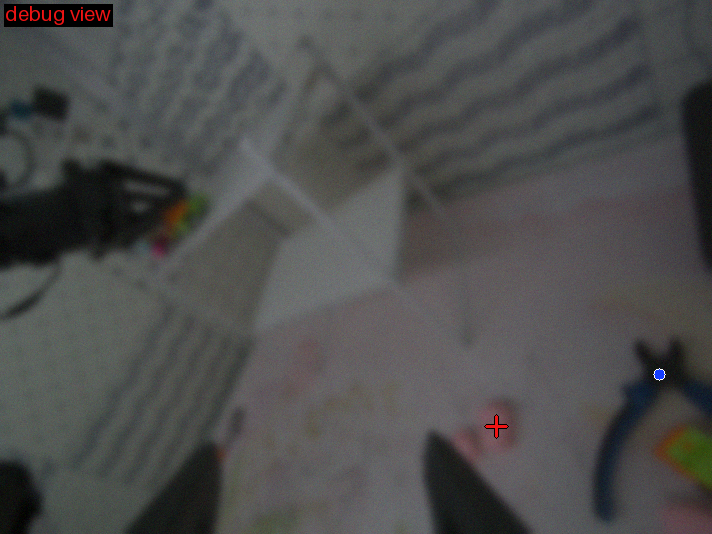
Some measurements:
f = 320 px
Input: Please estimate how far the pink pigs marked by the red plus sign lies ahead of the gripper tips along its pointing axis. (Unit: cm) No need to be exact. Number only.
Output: 17
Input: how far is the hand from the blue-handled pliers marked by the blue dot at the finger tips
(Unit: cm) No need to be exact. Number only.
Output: 33
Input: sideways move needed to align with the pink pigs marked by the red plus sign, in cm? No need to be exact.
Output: 18 to the right
